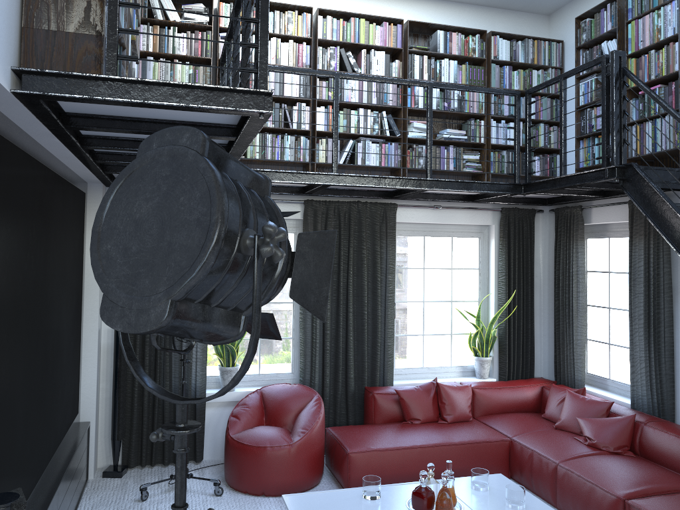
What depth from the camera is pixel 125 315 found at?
1.01 m

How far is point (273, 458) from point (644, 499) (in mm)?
2557

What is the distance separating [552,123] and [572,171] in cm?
57

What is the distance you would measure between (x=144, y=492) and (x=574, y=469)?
124 inches

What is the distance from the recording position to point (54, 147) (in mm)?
3216

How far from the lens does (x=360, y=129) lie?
18.2 ft

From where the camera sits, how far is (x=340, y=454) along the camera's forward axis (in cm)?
469

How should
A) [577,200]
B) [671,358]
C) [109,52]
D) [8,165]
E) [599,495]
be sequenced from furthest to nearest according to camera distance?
[577,200], [671,358], [599,495], [8,165], [109,52]

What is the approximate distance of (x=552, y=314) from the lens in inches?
247

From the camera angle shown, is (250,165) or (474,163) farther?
(474,163)

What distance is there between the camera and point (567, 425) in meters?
5.00

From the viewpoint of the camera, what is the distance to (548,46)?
20.1 ft

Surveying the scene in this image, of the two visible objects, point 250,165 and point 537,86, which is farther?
point 250,165

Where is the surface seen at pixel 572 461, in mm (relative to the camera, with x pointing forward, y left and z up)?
(4358, -1724, -1707)

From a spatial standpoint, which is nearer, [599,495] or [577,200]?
[599,495]

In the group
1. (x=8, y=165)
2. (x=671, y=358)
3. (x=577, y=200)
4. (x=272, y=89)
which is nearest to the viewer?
(x=8, y=165)

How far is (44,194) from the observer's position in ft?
10.7

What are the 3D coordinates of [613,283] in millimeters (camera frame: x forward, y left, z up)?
(5626, -2613, -495)

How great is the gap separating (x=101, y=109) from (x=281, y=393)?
3.20 m

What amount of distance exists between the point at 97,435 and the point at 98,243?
4619 millimetres

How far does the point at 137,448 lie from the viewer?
5.06 meters

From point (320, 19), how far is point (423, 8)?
48.8 inches

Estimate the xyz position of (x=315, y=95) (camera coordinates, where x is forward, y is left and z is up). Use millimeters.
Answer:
(5428, 224, 1249)
